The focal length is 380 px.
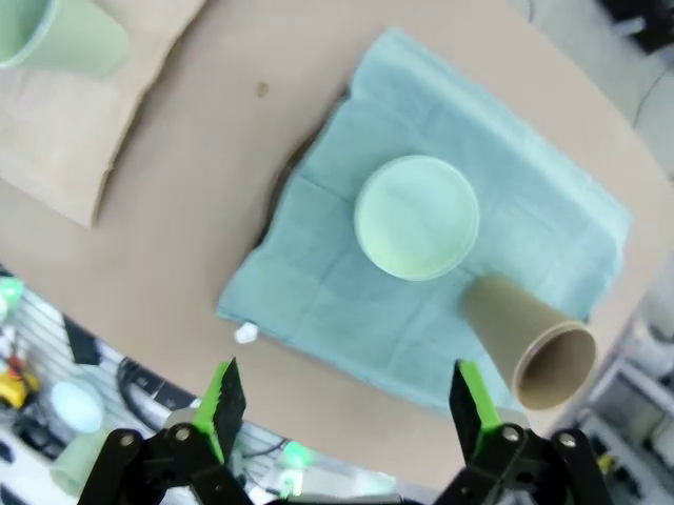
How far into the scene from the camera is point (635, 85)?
1184mm

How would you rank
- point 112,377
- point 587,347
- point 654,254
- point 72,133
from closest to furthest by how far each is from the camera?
point 587,347 < point 72,133 < point 654,254 < point 112,377

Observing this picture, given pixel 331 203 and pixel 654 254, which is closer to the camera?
pixel 331 203

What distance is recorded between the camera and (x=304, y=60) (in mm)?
341

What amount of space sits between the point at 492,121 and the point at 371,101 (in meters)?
0.129

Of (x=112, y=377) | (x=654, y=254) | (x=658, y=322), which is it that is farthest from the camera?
(x=658, y=322)

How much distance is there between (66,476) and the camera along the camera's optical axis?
47.2 centimetres

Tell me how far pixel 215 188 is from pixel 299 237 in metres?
0.101

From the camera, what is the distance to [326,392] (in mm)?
450

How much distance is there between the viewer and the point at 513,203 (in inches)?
15.14

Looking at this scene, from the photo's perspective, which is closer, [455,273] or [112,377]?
[455,273]

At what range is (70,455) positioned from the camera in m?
0.506

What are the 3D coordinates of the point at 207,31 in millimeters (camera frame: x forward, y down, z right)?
(324, -235, -137)

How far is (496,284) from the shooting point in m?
0.378

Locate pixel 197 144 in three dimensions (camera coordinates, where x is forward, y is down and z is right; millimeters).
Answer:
(358, -119, -147)

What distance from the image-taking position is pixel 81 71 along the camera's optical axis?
0.947 ft

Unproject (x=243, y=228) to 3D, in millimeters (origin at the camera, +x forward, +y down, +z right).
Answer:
(387, -34, -102)

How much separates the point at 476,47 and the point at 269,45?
8.51 inches

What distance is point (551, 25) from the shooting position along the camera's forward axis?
1.117 metres

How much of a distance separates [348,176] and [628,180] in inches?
14.65

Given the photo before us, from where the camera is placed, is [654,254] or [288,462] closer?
[654,254]

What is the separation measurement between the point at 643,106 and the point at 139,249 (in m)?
1.895

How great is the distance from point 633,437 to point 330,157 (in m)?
2.509
